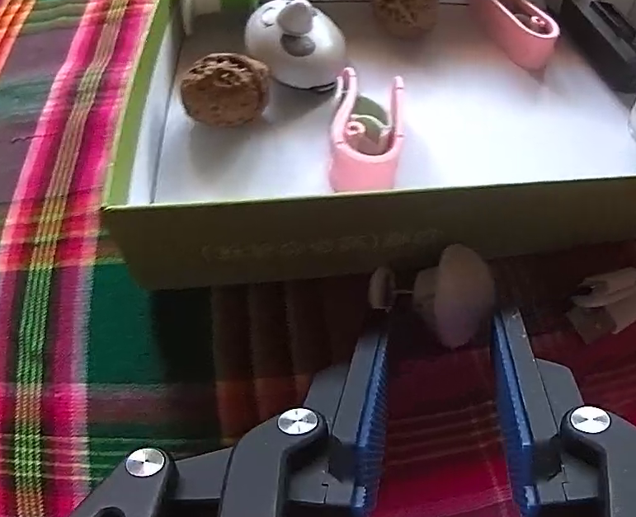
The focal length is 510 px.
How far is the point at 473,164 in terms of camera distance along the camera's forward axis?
0.533ft

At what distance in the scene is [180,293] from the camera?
0.456 feet

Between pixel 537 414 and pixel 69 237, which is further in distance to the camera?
pixel 69 237

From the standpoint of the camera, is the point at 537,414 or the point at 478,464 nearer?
the point at 537,414

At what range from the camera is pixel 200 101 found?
152mm

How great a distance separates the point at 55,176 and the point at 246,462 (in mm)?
129

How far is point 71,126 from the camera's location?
171 mm

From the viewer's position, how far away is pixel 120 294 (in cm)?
13.8

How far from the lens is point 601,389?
12.2cm

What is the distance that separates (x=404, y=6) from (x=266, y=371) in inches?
5.80

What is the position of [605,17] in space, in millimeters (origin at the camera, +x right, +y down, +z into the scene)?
(127, -109, 185)

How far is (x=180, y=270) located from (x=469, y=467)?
0.284 ft

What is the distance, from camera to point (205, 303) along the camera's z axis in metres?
0.14

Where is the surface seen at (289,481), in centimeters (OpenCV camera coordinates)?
(-0.6, 3.5, 7.5)

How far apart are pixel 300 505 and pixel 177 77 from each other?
159 millimetres

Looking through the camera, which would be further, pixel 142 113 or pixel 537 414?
pixel 142 113

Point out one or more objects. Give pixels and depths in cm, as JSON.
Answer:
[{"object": "small knob", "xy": [452, 293], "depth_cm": 11.7}, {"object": "box", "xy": [440, 223], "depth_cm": 12.0}]

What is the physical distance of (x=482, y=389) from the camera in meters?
0.12
